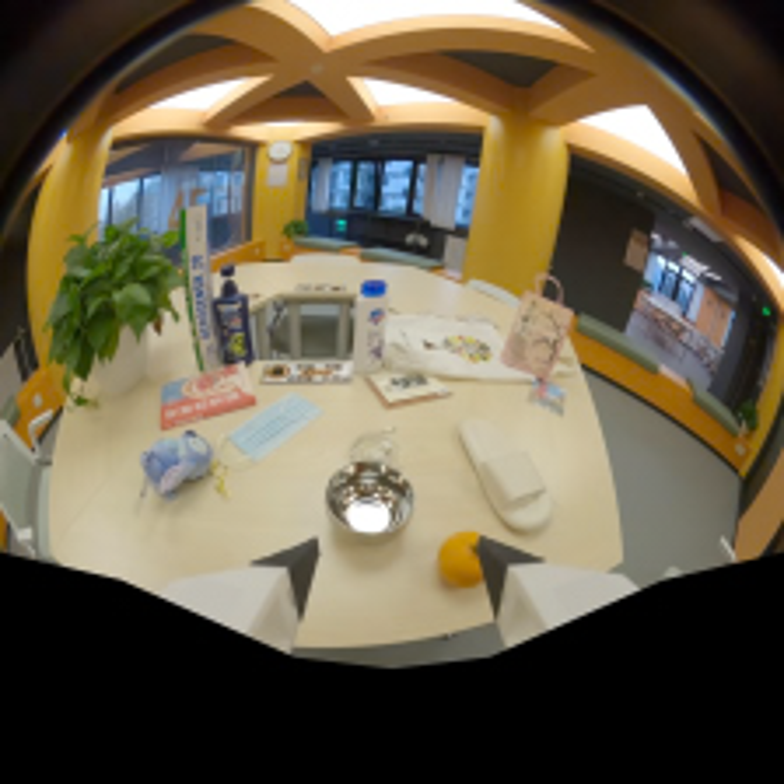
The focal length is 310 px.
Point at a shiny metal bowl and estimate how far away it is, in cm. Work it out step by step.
Location: (369, 498)
Endpoints: (327, 497), (411, 497)
Apparent span = 411 - 327 = 84 px
Actual span: about 11.0 cm
Depth = focal length * actual span / apparent span = 310 * 11.0 / 84 = 40.6 cm
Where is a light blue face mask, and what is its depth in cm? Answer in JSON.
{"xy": [274, 425], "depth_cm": 52.9}
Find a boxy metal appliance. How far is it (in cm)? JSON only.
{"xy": [309, 327], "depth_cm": 157.6}
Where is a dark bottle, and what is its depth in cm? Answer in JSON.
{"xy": [232, 320], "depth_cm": 59.4}
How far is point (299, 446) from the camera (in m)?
0.501
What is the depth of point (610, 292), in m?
3.406
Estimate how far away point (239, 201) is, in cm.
388.3
